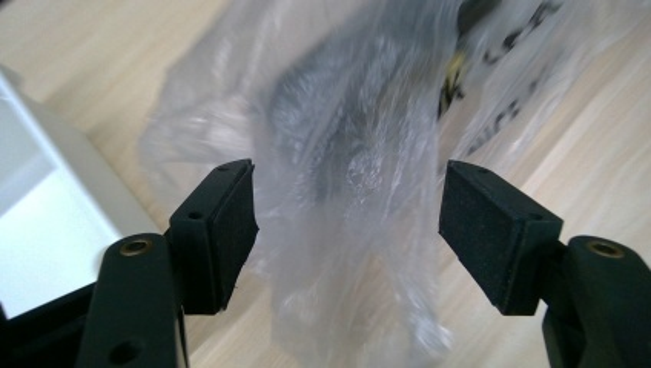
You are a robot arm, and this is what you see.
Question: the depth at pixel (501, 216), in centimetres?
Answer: 7.6

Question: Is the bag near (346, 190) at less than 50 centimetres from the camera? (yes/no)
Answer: yes

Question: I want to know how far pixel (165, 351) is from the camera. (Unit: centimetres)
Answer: 4.6

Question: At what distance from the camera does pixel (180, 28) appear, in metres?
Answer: 0.295

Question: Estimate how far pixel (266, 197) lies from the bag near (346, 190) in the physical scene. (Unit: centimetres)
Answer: 5.5

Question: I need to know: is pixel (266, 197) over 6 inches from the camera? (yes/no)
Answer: yes

